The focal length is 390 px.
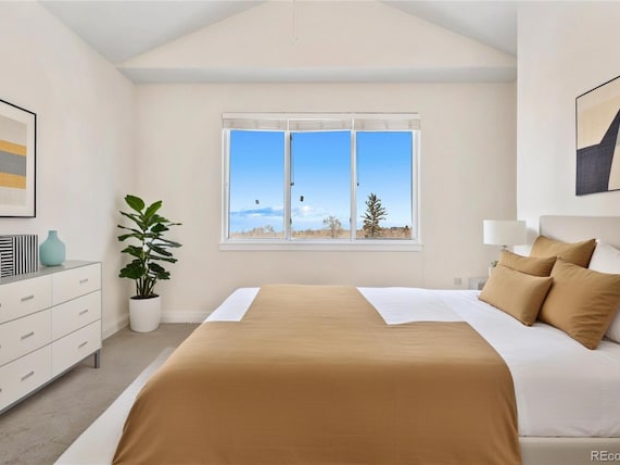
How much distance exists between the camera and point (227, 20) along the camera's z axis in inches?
156

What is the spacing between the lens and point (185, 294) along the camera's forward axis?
4.40m

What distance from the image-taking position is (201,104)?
4.37 metres

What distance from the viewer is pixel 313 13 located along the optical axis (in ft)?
12.8

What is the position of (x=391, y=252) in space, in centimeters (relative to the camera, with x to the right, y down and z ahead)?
(91, 22, 437)

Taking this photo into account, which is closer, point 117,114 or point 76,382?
point 76,382

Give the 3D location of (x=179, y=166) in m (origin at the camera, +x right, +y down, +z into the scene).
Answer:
(-1.45, -0.73, 4.39)

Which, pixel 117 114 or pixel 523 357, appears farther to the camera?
pixel 117 114

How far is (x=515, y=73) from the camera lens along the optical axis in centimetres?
405

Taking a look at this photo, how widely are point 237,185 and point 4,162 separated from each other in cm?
228

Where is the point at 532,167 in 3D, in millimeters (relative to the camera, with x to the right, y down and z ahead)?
(1768, -513, 3098)

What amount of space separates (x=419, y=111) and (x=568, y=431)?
3.56 m

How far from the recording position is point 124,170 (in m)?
4.21

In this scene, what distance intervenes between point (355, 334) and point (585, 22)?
2.41m

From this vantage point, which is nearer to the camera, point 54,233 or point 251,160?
point 54,233

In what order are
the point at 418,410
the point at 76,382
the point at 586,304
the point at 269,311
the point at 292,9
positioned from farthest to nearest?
the point at 292,9 > the point at 76,382 > the point at 269,311 > the point at 586,304 > the point at 418,410

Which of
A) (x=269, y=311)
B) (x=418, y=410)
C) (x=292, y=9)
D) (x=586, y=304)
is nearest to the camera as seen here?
(x=418, y=410)

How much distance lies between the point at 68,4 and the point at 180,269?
259 centimetres

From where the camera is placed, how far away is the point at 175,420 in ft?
4.63

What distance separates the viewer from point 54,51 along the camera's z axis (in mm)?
3121

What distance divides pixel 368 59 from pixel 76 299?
3.31 metres

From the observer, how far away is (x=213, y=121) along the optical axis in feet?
14.3

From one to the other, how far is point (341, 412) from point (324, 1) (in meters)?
3.85
